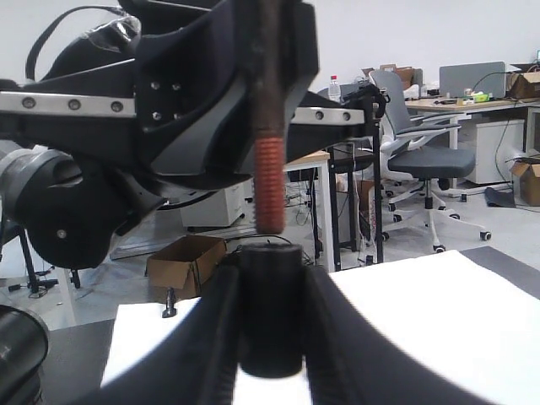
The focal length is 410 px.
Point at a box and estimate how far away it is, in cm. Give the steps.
Pixel: (184, 265)
Edges: (147, 273), (219, 262)
Span in the image = √((219 − 147)² + (273 − 262)²) = 73 px
True span ≈ 34.4 cm
Depth = focal length × true span / span in the image = 410 × 34.4 / 73 = 193.2 cm
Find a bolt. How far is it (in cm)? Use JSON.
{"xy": [29, 103], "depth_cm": 15.5}
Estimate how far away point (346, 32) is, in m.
3.734
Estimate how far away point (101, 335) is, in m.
0.598
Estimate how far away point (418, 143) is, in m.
2.815
